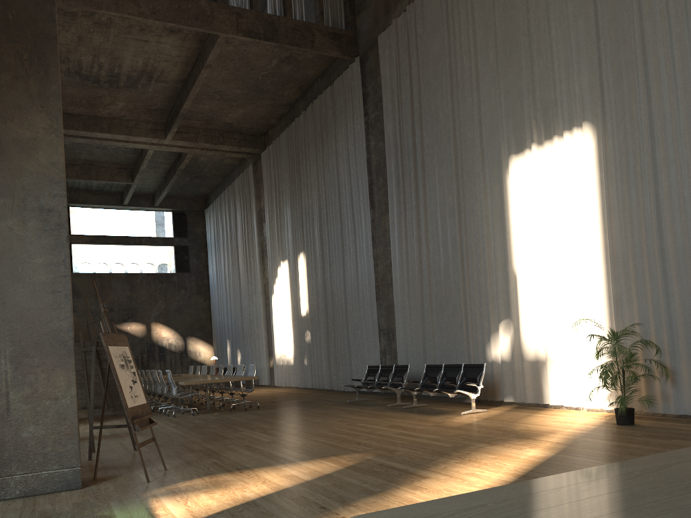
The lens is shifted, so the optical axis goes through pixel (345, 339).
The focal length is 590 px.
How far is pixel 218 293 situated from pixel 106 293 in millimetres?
5302

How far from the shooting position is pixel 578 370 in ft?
30.9

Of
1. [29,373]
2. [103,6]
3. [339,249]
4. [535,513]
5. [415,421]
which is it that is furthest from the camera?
[339,249]

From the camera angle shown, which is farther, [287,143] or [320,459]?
[287,143]

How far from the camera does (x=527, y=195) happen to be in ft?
33.3

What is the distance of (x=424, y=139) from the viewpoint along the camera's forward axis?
42.0 ft

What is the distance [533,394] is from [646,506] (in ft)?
24.6

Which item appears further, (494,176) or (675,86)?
(494,176)

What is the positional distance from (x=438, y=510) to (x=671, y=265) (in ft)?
21.1

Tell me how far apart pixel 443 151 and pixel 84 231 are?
49576 millimetres

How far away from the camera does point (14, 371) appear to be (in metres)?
5.64

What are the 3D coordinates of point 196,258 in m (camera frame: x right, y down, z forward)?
(-7.56, -4.09, 30.14)

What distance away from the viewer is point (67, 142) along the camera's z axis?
2148cm

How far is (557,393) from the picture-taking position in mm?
9784

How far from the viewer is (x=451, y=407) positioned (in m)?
11.3

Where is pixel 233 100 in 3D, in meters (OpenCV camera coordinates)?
(-3.54, -7.58, 18.80)

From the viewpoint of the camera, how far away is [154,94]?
59.3 ft

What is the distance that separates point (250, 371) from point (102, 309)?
7.64 m

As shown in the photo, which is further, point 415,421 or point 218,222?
point 218,222

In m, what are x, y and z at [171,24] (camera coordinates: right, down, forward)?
(-3.92, -7.09, 13.37)

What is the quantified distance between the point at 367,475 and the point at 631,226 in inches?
216

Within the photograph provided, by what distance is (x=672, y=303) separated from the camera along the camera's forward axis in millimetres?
7939

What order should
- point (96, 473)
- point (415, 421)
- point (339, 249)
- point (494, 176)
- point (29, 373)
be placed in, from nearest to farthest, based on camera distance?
point (29, 373) < point (96, 473) < point (415, 421) < point (494, 176) < point (339, 249)
